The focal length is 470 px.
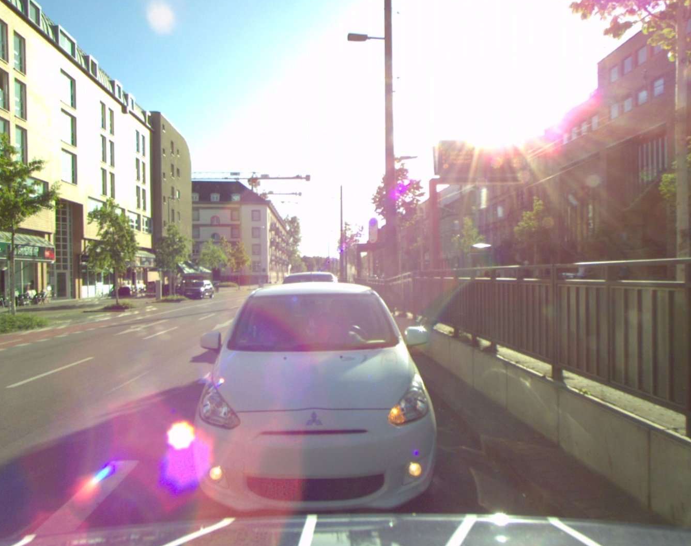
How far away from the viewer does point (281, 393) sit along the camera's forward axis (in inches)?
123

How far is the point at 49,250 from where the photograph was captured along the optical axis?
2860cm

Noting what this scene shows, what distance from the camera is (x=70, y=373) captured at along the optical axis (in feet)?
28.0

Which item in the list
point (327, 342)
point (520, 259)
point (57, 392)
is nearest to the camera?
point (327, 342)

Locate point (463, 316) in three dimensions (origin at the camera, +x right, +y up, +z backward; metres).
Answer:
(1.56, -0.59, -6.47)

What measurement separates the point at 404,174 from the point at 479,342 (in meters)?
12.8

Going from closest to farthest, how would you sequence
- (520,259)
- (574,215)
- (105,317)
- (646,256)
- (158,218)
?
(105,317)
(646,256)
(158,218)
(574,215)
(520,259)

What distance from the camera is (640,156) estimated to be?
43.1 m

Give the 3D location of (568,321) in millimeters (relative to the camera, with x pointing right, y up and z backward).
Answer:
(1730, -385, -3827)

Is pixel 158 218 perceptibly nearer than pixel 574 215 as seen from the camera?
Yes

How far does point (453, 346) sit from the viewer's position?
6697 mm

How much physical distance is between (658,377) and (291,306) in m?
2.74

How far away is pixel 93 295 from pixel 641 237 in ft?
162

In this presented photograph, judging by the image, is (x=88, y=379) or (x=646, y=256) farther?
(x=646, y=256)

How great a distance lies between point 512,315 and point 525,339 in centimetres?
38

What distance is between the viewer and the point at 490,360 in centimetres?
544

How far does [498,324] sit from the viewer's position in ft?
17.4

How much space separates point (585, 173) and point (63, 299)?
165ft

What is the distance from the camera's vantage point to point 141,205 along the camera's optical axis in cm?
4603

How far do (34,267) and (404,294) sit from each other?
28.4m

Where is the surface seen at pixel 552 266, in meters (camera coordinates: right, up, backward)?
(23.11, 0.61, -55.02)

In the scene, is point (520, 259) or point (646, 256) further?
point (520, 259)

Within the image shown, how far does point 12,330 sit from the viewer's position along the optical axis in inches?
622
